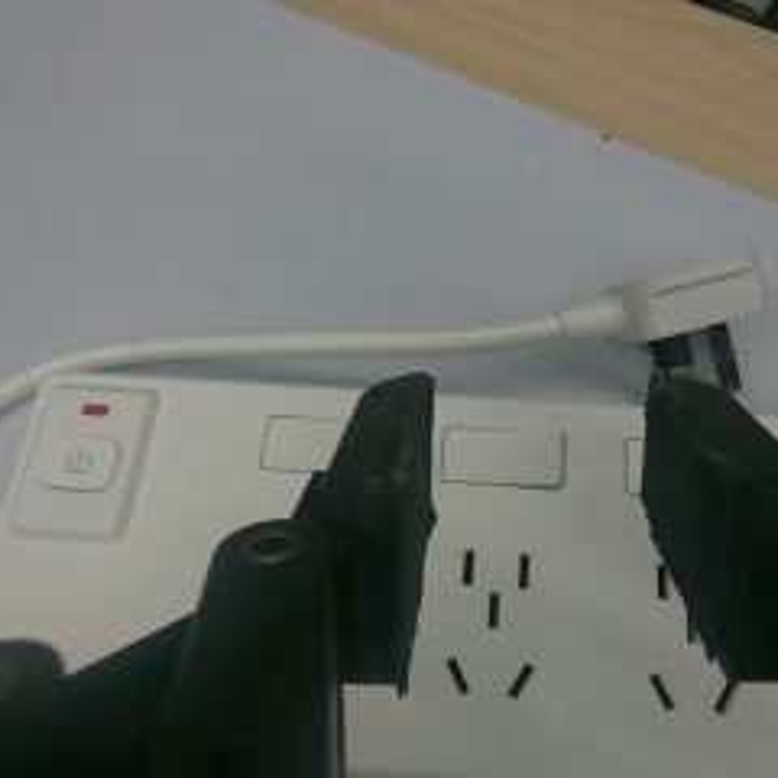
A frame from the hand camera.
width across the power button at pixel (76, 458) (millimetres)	14
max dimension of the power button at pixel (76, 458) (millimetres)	20
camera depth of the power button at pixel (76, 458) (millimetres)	170
